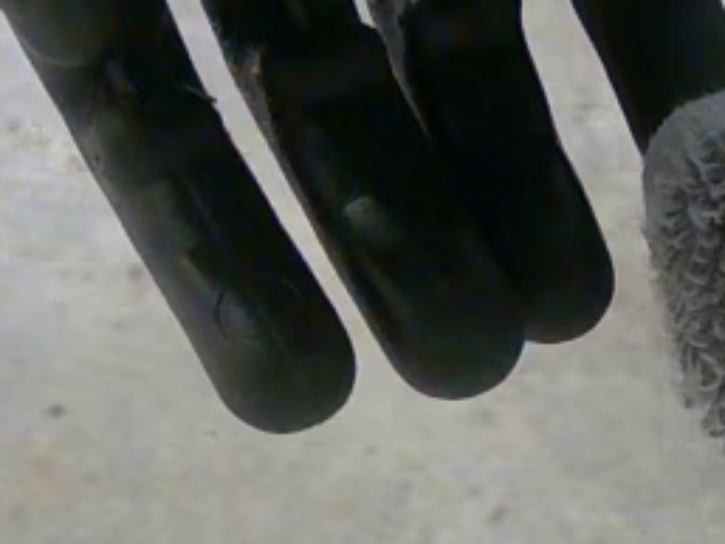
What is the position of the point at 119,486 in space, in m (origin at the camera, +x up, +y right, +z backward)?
(-0.136, -0.149, -0.723)

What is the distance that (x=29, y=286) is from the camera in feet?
2.561

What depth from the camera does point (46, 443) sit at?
742mm

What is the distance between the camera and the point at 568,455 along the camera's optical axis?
67.1cm

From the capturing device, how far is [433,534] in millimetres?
672

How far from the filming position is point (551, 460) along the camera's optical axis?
0.672 metres

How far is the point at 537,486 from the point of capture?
66.8cm

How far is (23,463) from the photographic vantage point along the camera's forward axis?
0.741m

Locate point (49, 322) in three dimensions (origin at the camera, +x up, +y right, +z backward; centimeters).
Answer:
(-3.6, -19.9, -76.9)

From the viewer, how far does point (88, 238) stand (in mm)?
783

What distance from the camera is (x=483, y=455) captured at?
26.84 inches

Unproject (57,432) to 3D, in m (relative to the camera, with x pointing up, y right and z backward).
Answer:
(-0.104, -0.190, -0.743)
